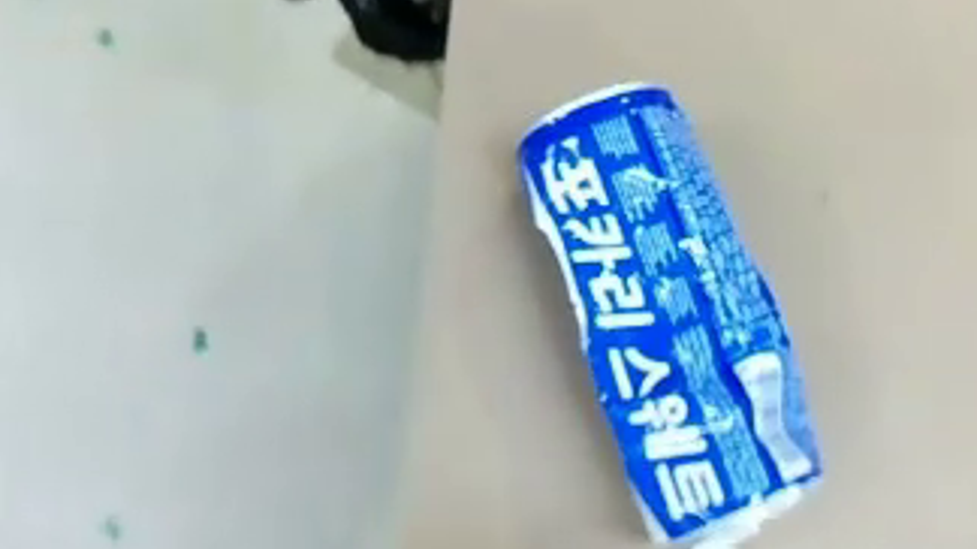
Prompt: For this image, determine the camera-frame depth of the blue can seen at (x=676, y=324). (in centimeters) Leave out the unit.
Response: 30.1

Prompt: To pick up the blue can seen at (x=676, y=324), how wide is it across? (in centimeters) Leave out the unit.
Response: 5.6

